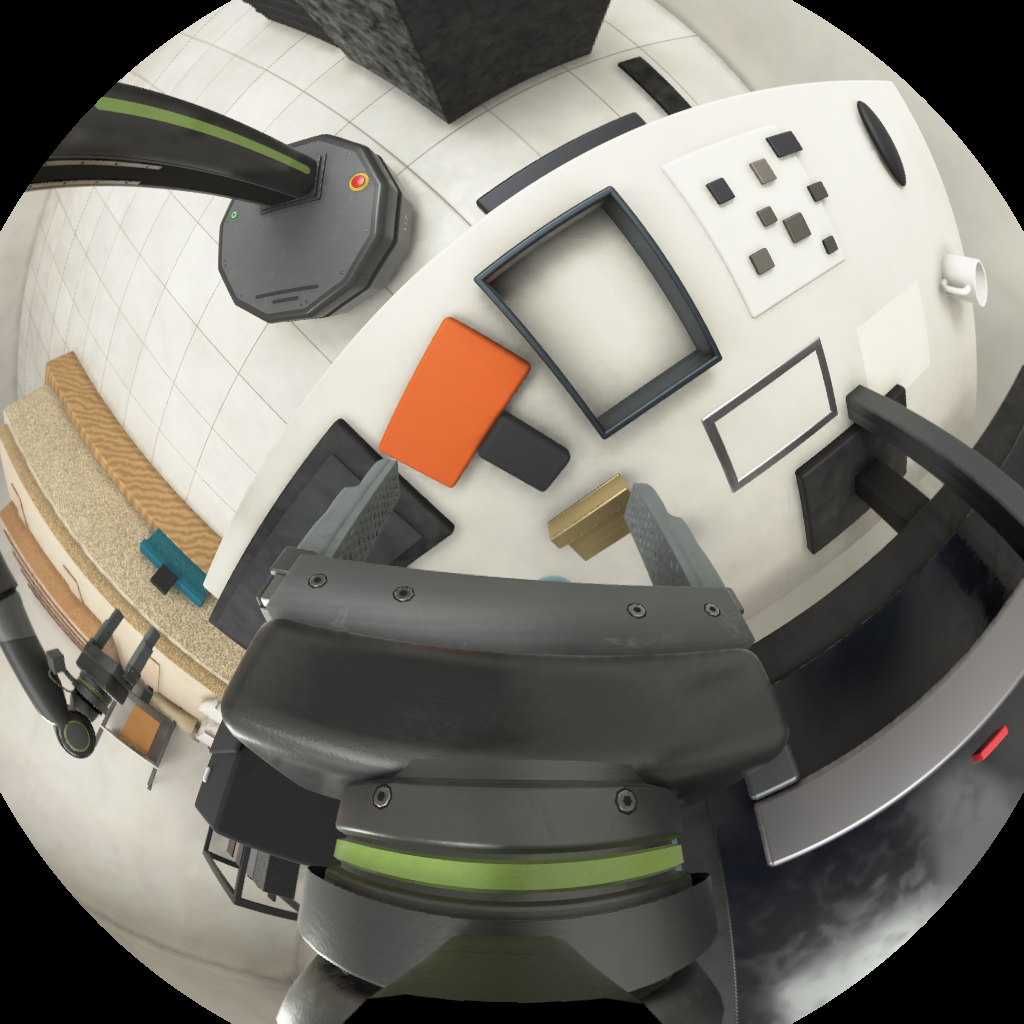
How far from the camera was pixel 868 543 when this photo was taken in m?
1.002

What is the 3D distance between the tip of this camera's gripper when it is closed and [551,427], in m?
0.191

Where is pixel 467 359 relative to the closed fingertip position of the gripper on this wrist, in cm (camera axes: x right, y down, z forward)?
(-4.0, -12.2, 12.3)

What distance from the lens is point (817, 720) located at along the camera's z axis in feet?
0.641

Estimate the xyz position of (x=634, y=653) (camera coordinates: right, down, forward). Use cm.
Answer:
(2.5, 2.8, 6.4)

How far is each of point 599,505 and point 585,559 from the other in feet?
0.333

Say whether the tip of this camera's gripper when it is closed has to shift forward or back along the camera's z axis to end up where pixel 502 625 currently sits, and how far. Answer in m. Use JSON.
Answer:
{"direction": "back", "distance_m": 0.097}

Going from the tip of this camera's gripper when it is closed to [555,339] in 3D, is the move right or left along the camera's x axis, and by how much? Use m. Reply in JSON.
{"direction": "right", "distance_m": 0.038}

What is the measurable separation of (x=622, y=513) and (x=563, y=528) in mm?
77

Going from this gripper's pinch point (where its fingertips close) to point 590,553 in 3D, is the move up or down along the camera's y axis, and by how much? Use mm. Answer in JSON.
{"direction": "down", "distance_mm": 62}

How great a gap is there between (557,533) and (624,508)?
0.281ft

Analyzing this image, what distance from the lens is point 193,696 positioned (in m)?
1.115

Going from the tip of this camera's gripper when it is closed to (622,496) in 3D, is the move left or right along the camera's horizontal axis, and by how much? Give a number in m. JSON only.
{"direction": "right", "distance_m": 0.110}

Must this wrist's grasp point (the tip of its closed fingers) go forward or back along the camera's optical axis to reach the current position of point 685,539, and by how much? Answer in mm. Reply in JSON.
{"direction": "back", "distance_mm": 43}

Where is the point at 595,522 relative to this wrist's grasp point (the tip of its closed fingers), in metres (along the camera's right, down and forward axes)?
(0.086, 0.022, 0.197)

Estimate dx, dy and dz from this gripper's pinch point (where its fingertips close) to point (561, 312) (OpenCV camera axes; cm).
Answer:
(4.2, -16.6, 11.2)

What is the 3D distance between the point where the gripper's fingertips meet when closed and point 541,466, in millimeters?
177

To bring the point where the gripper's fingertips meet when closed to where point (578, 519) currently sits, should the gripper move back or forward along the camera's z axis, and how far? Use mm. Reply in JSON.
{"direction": "forward", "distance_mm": 197}

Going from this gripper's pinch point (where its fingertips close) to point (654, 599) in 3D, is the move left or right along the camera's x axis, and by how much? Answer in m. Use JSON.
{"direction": "right", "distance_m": 0.032}

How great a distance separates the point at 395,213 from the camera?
23.44 inches
